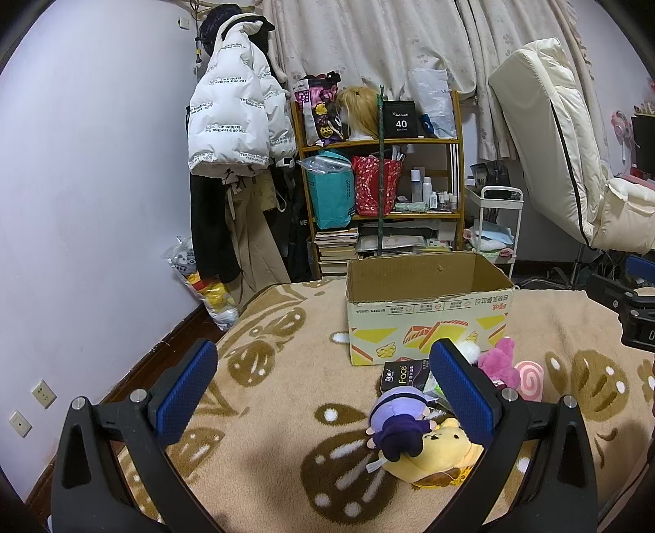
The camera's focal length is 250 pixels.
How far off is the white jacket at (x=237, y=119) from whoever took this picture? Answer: As far as I can tell, the white jacket at (x=237, y=119) is 69 cm from the camera.
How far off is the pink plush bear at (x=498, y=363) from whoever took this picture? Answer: As far as I can tell, the pink plush bear at (x=498, y=363) is 23 cm from the camera.
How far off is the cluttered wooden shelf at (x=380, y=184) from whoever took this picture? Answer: As far as I can tell, the cluttered wooden shelf at (x=380, y=184) is 94 cm from the camera.
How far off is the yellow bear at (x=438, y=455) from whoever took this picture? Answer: As far as I can tell, the yellow bear at (x=438, y=455) is 17 cm from the camera.
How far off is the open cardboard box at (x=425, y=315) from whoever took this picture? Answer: As far as I can tell, the open cardboard box at (x=425, y=315) is 30 cm from the camera.
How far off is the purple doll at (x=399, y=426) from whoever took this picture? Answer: As far as I can tell, the purple doll at (x=399, y=426) is 20 cm from the camera.
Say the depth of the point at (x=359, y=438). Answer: The point at (x=359, y=438) appears at a camera distance of 24 cm.
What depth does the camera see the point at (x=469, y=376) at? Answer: The point at (x=469, y=376) appears at a camera distance of 7 cm.
